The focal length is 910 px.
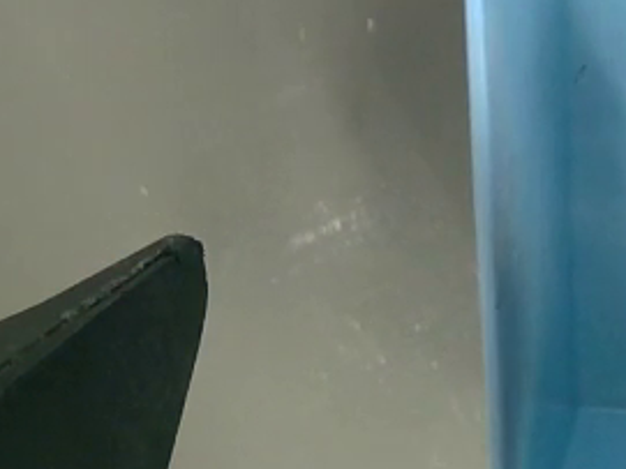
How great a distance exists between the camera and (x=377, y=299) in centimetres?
19.7

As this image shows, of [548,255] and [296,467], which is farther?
[296,467]

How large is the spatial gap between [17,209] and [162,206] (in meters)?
0.036

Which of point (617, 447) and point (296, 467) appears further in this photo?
point (296, 467)

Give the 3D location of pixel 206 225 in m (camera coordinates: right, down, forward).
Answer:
(-0.023, -0.002, 0.204)

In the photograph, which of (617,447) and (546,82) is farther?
(617,447)

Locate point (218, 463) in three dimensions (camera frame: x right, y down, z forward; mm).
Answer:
(-21, 53, 225)

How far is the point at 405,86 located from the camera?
17.9 centimetres

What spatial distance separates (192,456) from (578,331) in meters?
0.099

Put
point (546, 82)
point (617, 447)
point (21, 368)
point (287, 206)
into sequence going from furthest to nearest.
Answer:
point (287, 206)
point (617, 447)
point (546, 82)
point (21, 368)

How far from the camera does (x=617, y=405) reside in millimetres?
182

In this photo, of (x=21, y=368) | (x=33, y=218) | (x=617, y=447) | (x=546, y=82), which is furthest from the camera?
(x=33, y=218)

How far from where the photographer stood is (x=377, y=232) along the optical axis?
191 millimetres

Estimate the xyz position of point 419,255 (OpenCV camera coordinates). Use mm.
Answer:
(23, 4, 190)

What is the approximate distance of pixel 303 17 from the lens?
18.1 cm

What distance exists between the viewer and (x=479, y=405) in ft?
0.649

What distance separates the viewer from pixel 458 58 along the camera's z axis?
6.83 inches

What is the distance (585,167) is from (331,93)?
0.176ft

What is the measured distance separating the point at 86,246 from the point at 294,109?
6.1 cm

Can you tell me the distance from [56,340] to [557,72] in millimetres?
96

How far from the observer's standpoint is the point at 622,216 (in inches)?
6.61

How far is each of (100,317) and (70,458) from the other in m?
0.017

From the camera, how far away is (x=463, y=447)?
0.202 m
